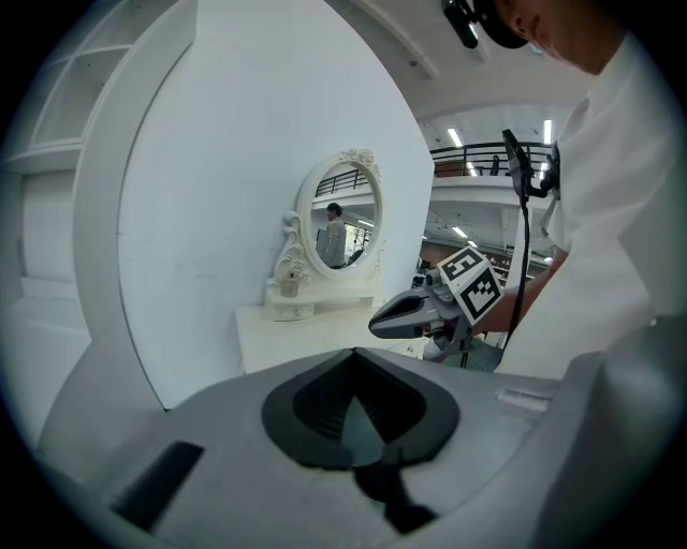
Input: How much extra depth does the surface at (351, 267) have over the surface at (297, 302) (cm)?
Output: 37.2
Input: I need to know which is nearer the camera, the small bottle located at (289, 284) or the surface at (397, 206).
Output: small bottle located at (289, 284)
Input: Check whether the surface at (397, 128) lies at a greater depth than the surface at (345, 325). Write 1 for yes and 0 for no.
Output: 1
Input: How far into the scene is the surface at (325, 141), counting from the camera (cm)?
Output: 69.4
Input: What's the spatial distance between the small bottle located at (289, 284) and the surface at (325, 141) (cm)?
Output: 75.0
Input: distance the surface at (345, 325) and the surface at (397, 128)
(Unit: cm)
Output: 146.7
